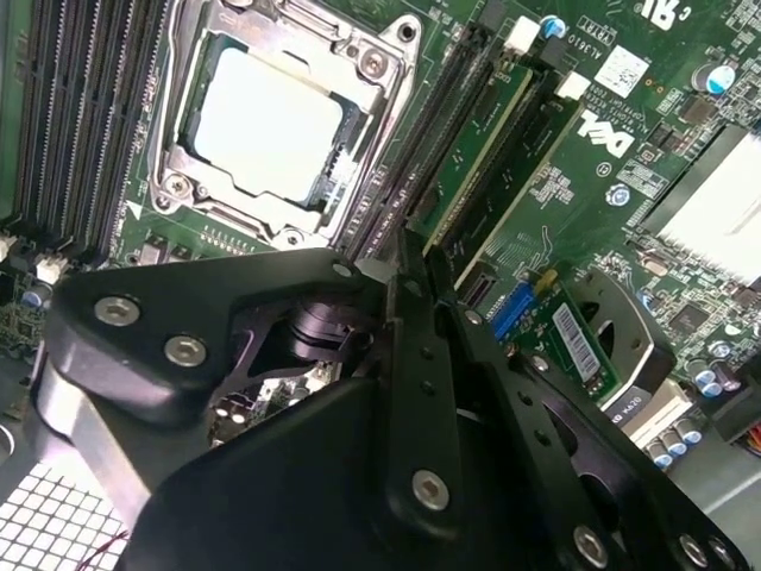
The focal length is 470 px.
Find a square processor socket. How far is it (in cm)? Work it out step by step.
Position in the image: (289, 98)
Edge pixels: (169, 98), (391, 140)
Apparent span = √((391 - 169)² + (140 - 98)²) = 226 px
True span ≈ 7.7 cm
Distance = focal length × true span / apparent span = 470 × 7.7 / 226 = 16.0 cm
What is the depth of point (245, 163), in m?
0.165
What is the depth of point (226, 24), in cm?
14.4
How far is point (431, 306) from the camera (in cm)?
11.9
